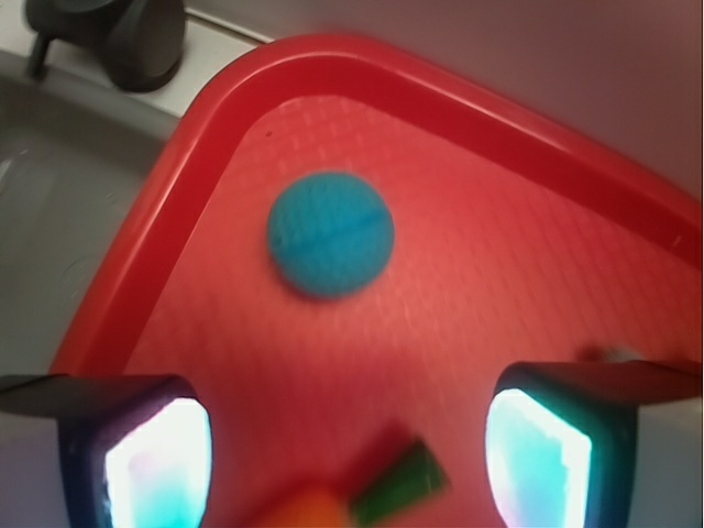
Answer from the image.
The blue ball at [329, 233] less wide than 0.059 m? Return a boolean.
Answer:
true
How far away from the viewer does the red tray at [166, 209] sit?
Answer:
0.125 m
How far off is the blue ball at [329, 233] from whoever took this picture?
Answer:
0.103 m
